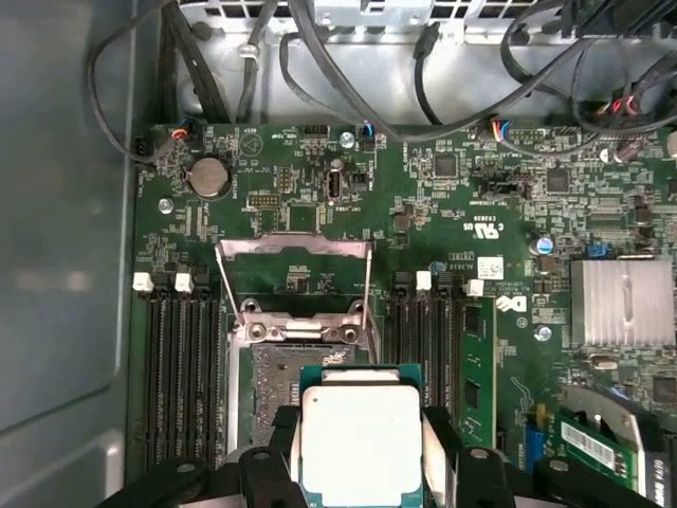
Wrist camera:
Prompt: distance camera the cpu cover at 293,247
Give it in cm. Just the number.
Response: 21.7

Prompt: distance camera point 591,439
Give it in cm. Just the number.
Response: 16.0

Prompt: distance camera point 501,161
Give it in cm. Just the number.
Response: 21.8

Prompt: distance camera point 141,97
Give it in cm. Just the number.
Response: 22.4

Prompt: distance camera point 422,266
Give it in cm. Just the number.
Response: 21.5

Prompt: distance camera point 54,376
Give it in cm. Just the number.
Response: 16.3

